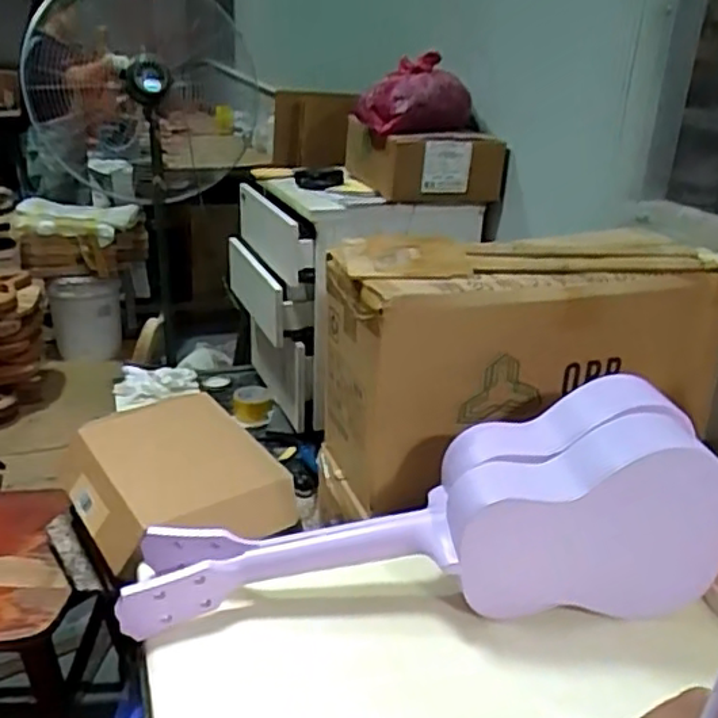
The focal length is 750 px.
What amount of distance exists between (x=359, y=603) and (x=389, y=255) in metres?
0.435

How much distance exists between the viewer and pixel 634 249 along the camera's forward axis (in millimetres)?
1003

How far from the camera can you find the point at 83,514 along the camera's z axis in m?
1.236

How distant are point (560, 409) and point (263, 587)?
36.8 centimetres

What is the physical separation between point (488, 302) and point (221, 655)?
0.468 m

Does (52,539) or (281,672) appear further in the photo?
(52,539)

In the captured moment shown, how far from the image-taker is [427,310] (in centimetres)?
84.5

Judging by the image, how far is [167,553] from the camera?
2.566 ft

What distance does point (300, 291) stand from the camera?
155.3 centimetres

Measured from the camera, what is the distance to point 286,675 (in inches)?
28.45

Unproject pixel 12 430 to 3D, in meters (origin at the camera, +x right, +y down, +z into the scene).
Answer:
(-1.236, 0.254, 2.690)

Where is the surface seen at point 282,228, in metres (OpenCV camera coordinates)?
(-0.160, -0.273, 1.572)

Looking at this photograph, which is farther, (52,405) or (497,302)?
(52,405)

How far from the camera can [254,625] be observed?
2.457ft

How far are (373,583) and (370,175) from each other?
2.996 feet

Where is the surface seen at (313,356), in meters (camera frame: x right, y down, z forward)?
(-0.096, -0.004, 1.594)

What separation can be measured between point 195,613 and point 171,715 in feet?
0.309

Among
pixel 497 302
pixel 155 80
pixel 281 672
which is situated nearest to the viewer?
pixel 281 672

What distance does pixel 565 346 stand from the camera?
91.6 centimetres

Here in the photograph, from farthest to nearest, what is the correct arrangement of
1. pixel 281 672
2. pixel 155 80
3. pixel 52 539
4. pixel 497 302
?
1. pixel 155 80
2. pixel 52 539
3. pixel 497 302
4. pixel 281 672

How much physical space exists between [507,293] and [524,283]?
3.0cm

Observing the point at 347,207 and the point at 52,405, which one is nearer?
the point at 347,207

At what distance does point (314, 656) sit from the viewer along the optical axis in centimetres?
73.5
